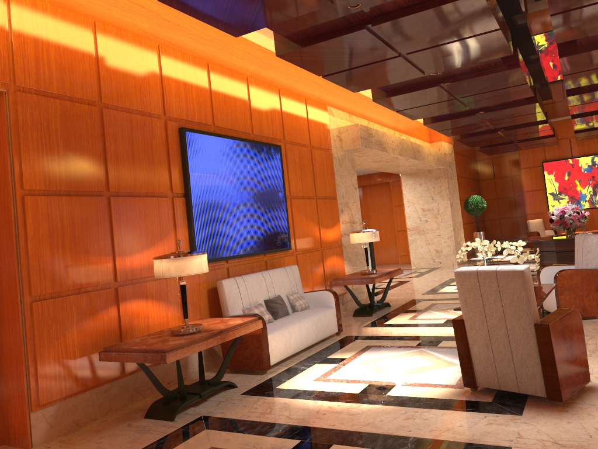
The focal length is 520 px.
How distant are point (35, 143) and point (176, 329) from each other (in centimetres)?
185

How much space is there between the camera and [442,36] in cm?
556

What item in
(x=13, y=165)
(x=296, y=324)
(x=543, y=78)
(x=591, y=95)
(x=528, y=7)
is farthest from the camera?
(x=543, y=78)

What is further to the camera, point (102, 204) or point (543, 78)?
point (543, 78)

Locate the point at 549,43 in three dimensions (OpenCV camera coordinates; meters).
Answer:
(4.37, -2.79, 9.01)

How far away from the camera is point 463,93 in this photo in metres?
8.24

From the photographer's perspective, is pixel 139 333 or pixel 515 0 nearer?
pixel 139 333

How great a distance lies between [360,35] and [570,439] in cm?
395

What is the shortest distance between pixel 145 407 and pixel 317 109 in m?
5.46

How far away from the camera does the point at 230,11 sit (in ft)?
14.5

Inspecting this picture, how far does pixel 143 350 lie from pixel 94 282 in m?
0.83

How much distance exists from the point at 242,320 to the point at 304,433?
4.75 ft

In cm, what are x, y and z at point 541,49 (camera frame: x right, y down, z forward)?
(436, -277, 929)

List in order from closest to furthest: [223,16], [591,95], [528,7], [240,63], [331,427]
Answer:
[331,427], [223,16], [240,63], [528,7], [591,95]

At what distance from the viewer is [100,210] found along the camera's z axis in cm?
447

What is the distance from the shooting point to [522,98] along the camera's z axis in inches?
376

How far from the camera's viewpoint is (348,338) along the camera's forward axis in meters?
6.33

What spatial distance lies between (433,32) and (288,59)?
1.57 metres

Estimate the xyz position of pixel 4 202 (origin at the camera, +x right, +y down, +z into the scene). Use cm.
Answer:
(-221, -1, 388)

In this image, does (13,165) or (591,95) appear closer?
(13,165)

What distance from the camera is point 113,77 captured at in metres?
4.78

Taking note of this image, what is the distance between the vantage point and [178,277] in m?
5.23

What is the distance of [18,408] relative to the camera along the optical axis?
380 cm
